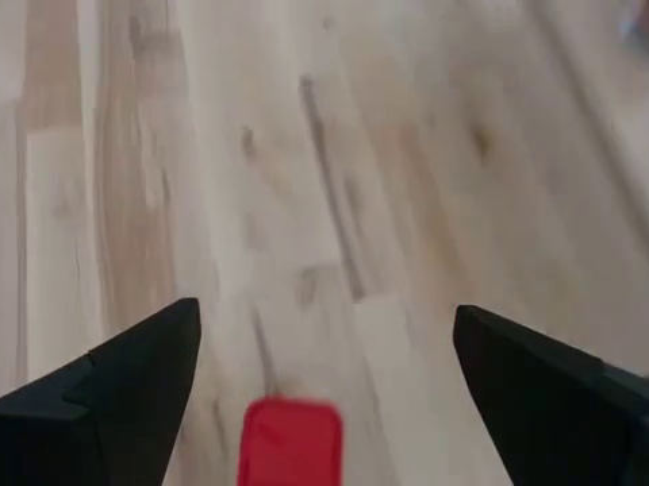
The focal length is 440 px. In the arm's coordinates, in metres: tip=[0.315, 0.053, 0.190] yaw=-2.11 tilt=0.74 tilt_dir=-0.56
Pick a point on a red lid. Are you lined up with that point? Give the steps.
Red lid: pixel (294, 431)
Where the gripper would land if lowered straight down: (300, 383)
Gap right in the image ~ -0.006 m
Gap up in the image ~ -0.027 m
Image right, in the arm's axes = (cos(yaw), sin(yaw)) = (cos(-2.11), sin(-2.11)) = (-0.513, -0.858)
Image up, in the arm's axes = (-sin(yaw), cos(yaw)) = (0.858, -0.513)
Move = gap right * image right + gap up * image up = -0.006 * (-0.513, -0.858) + (-0.027) * (0.858, -0.513) = (-0.020, 0.019) m
Goal = tip + move = (0.315, 0.053) + (-0.020, 0.019) = (0.295, 0.072) m
Length of the move = sqrt((-0.020)**2 + 0.019**2) = 0.028 m
Lined up (within 0.02 m)? 0.028 >= 0.02, so no
